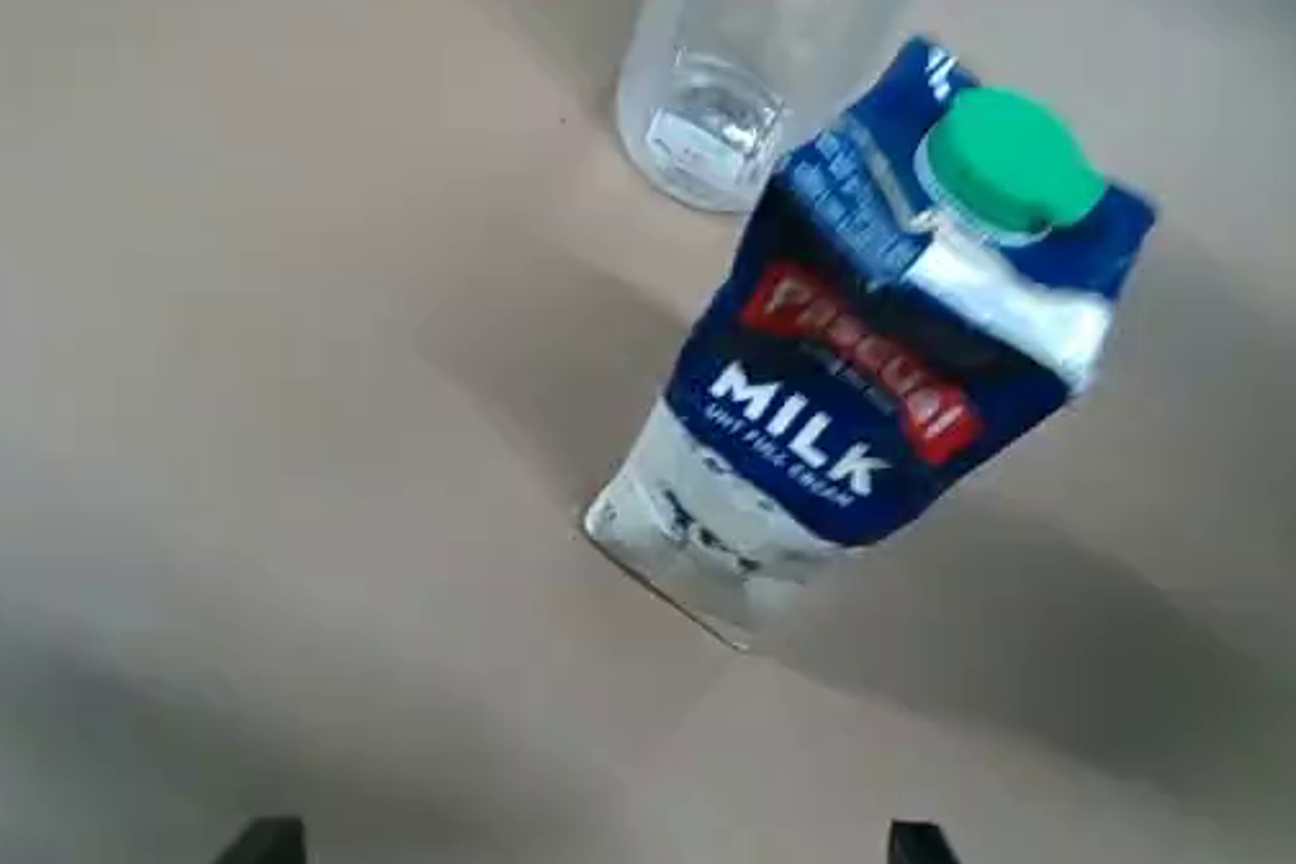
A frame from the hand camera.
**Question:** Looking at the blue foil milk bag seen at 916,304, how wide is it, in cm? Number only.
**Answer:** 7

**Question:** So how far away from us is the blue foil milk bag seen at 916,304 in this picture, in cm? Number only.
**Answer:** 18

